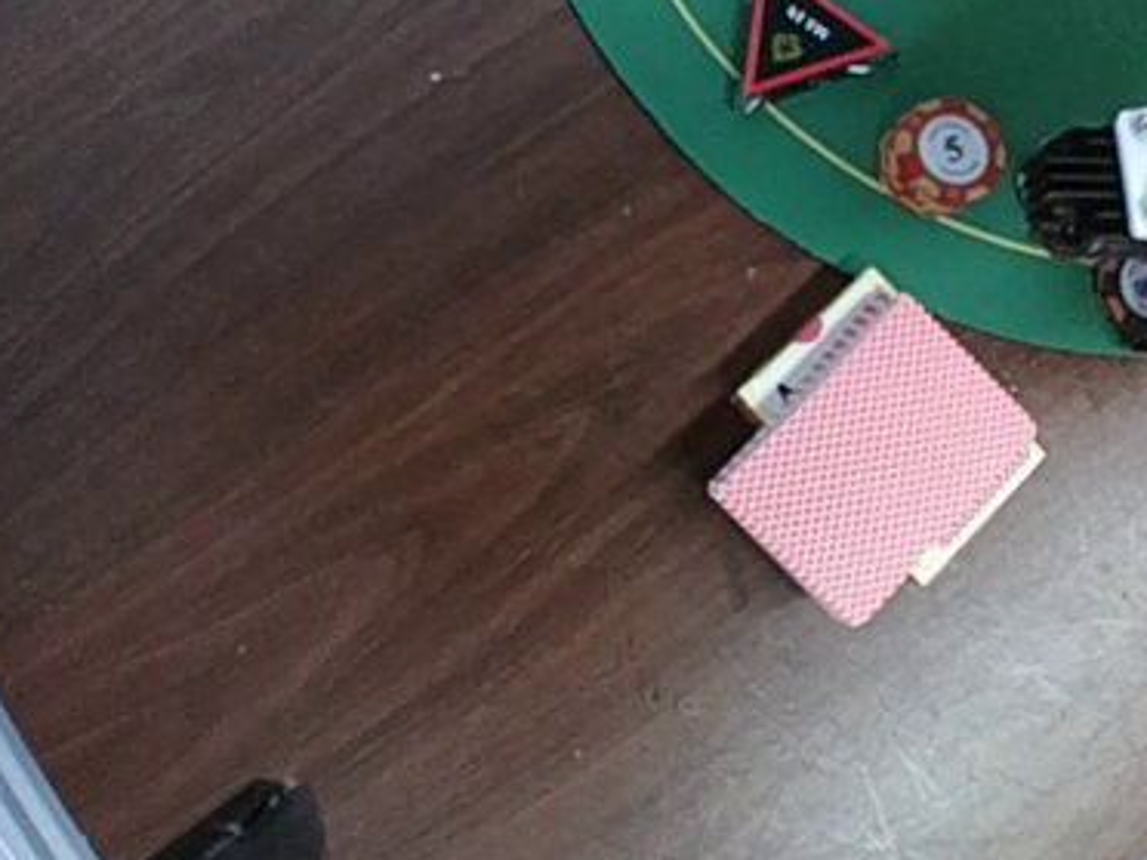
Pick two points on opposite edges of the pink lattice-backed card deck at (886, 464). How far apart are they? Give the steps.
Physical size ~ 9.3 cm
Opposite edges: (783, 567), (982, 369)
Size in pixels = sqrt((982 - 783)**2 + (567 - 369)**2) = 281 px
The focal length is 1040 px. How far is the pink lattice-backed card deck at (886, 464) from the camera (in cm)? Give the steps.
Distance = focal length * physical size / size in pixels = 1040 * 9.3 / 281 = 34.4 cm
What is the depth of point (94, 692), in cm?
31.2
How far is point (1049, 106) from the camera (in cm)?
40.0
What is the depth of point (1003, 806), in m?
0.343
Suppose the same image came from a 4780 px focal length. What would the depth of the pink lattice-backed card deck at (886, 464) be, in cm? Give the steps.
Distance = focal length * physical size / size in pixels = 4780 * 9.3 / 281 = 158.2 cm
